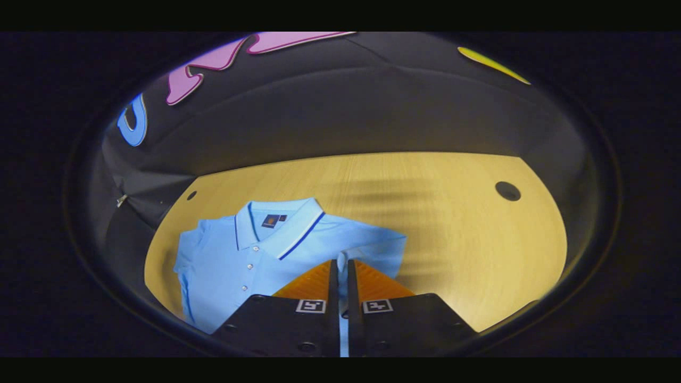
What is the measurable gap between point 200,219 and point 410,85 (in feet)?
1.925

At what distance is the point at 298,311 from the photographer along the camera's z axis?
0.199ft

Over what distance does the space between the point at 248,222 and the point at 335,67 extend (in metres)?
0.337

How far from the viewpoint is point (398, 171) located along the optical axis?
32.1cm

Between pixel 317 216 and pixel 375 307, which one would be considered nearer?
pixel 375 307

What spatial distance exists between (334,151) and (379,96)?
7.12 inches

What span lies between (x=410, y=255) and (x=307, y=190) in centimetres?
23.2

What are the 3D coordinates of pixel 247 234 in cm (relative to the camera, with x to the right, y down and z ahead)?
(-16.7, 7.9, 26.1)

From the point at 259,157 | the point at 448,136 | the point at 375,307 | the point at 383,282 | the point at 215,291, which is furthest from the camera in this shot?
the point at 259,157

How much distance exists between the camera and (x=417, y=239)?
0.212 meters

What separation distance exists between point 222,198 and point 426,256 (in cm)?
48.3

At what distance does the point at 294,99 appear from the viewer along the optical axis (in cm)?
25.1

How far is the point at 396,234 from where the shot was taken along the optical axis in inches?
8.71

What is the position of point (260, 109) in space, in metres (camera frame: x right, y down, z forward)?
(-0.160, -0.193, 0.268)

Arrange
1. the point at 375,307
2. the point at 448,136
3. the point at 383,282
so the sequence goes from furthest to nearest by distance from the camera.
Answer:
the point at 448,136 > the point at 383,282 > the point at 375,307

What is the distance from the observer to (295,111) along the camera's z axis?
27.9 cm

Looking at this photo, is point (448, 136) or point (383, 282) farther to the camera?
point (448, 136)

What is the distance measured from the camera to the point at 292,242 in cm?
23.6

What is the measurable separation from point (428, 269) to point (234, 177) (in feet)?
1.776

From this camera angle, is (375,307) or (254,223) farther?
(254,223)

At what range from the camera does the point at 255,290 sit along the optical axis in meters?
0.186

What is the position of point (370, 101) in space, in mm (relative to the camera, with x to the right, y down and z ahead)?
(50, -187, 251)

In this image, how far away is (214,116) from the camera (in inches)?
10.34
